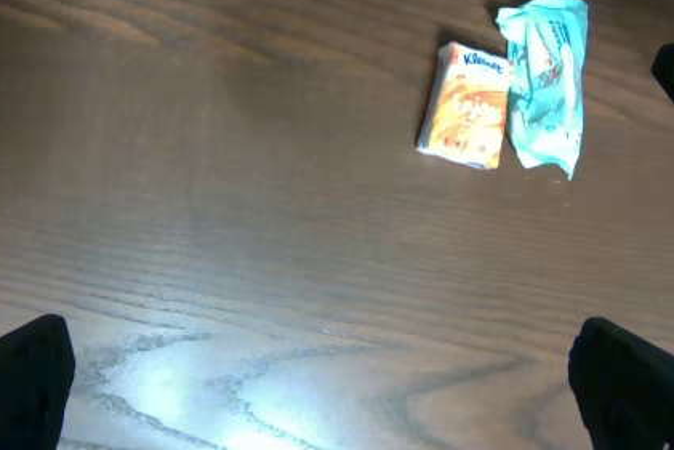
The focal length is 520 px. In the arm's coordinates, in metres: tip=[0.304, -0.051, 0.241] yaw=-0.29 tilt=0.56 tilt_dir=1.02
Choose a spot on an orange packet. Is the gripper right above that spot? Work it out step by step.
Orange packet: at (465, 120)
Going straight down, the gripper lands at: (258, 245)
Gap right in the picture ≈ 0.128 m
Gap up in the picture ≈ 0.082 m
Picture right, in the arm's axes = (cos(yaw), sin(yaw)) = (cos(-0.29), sin(-0.29)) = (0.958, -0.286)
Picture up, in the arm's axes = (-sin(yaw), cos(yaw)) = (0.286, 0.958)
Move = gap right · picture right + gap up · picture up = 0.128 · (0.958, -0.286) + 0.082 · (0.286, 0.958) = (0.146, 0.042) m
Goal = tip + move = (0.304, -0.051) + (0.146, 0.042) = (0.450, -0.009) m
Length of the move = √(0.146² + 0.042²) = 0.152 m
Lined up (within 0.02 m)? 0.152 ≥ 0.02, so no
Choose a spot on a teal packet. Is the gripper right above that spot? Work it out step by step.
Teal packet: at (543, 26)
Going straight down, the gripper lands at: (258, 245)
Gap right in the picture ≈ 0.179 m
Gap up in the picture ≈ 0.145 m
Picture right, in the arm's axes = (cos(yaw), sin(yaw)) = (cos(-0.29), sin(-0.29)) = (0.958, -0.286)
Picture up, in the arm's axes = (-sin(yaw), cos(yaw)) = (0.286, 0.958)
Move = gap right · picture right + gap up · picture up = 0.179 · (0.958, -0.286) + 0.145 · (0.286, 0.958) = (0.213, 0.088) m
Goal = tip + move = (0.304, -0.051) + (0.213, 0.088) = (0.517, 0.037) m
Length of the move = √(0.213² + 0.088²) = 0.230 m
Lined up (within 0.02 m)? 0.230 ≥ 0.02, so no
